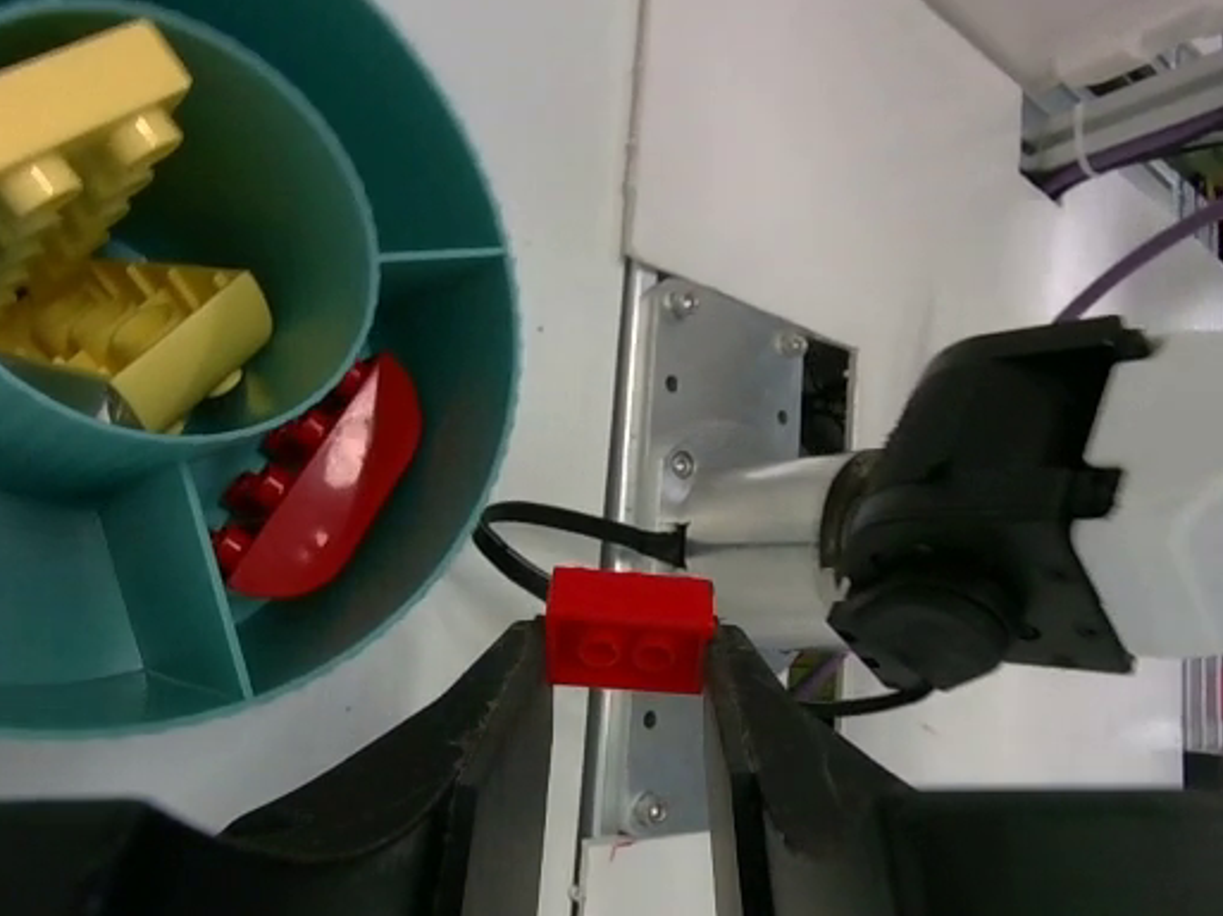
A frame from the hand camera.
How wide is the small red lego at (621, 630), for grasping purposes? Tell me briefly.
The small red lego at (621, 630): about 24 millimeters.
